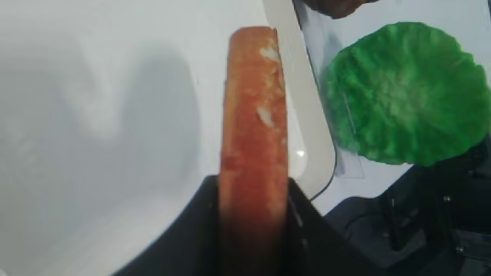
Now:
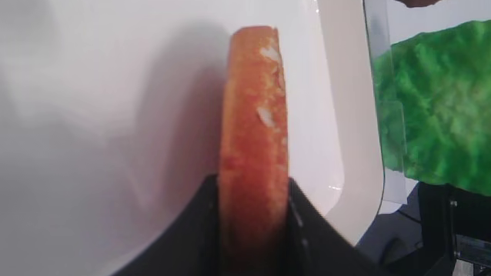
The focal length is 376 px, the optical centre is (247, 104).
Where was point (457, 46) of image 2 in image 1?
[380, 45]
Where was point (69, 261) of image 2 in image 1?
[86, 169]
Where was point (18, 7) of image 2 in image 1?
[60, 25]
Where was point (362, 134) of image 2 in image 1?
[314, 117]
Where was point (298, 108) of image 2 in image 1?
hidden
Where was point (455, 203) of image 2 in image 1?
[447, 198]
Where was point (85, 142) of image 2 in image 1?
[96, 100]
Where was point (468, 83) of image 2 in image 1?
[393, 73]
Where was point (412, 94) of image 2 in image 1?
[359, 88]
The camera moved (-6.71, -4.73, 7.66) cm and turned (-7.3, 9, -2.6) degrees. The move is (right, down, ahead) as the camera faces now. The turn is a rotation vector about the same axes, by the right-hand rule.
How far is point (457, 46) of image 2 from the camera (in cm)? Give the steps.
Match in image 1: (380, 45)
Lens distortion: small
Without the rotation = (380, 45) rotated by (7.3, -9, 2.6) degrees = (323, 3)
Shift in x = 323 − 457 = -134 px
Pixels from centre = 323 − 247 = 76 px
Depth = (focal length × move right − pixels from centre × move ahead) / shift = (376 × (-6.71) − 76 × 7.66) / (-134) = (-2522.96 − 582.16) / (-134) = -3105.12 / (-134) = 23.2 cm
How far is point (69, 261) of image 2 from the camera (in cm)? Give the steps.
Match in image 1: (86, 169)
Lens distortion: small
Without the rotation = (86, 169) rotated by (7.3, -9, 2.6) degrees = (11, 115)
Shift in y = 115 − 261 = -146 px
Pixels from centre = 115 − 104 = 11 px
Depth = (focal length × move down − pixels from centre × move ahead) / shift = (376 × (-4.73) − 11 × 7.66) / (-146) = (-1778.48 − 84.26) / (-146) = -1862.74 / (-146) = 12.8 cm
